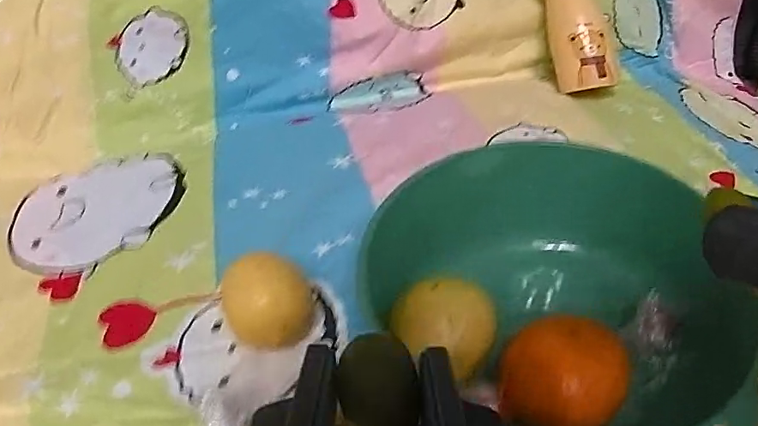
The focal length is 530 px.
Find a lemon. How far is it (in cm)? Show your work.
Position in the image: (450, 314)
Opposite edges: (403, 295), (490, 347)
Span in pixels = sqrt((490 - 403)^2 + (347 - 295)^2) = 101 px
Actual span ≈ 5.1 cm
Depth = focal length * actual span / span in pixels = 530 * 5.1 / 101 = 26.8 cm
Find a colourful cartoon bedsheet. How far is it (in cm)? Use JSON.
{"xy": [103, 117], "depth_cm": 46.8}
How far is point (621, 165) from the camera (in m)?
0.301
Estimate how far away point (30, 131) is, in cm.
44.6
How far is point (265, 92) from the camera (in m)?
0.516
